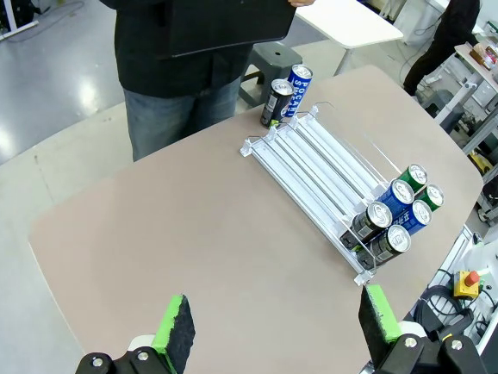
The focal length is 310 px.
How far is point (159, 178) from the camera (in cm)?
59.9
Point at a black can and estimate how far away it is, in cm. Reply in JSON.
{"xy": [276, 107], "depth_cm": 66.6}
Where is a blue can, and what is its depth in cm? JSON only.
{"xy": [416, 217], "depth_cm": 52.2}
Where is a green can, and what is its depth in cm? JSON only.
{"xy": [413, 176], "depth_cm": 56.9}
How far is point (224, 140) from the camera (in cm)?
67.6
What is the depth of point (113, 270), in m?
0.500
